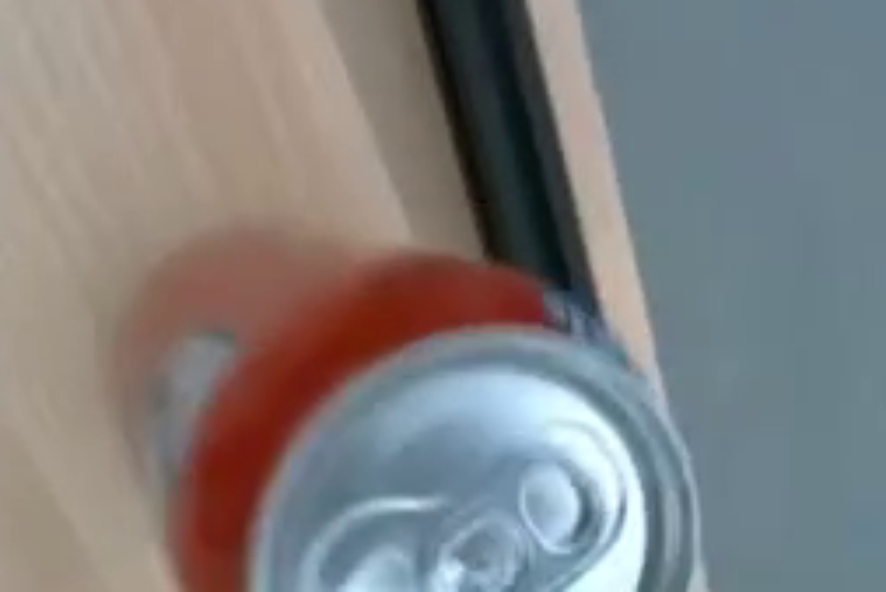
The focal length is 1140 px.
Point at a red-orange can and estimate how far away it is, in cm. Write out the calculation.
Position in the image: (404, 439)
Edges: (171, 560), (662, 418)
Span in pixels = √((662 − 171)² + (560 − 418)²) = 511 px
Real span ≈ 6.1 cm
Distance from the camera = focal length × real span ÷ span in pixels = 1140 × 6.1 ÷ 511 = 13.6 cm
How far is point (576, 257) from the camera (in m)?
0.278
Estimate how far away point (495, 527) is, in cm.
13.0
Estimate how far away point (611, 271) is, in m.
0.285
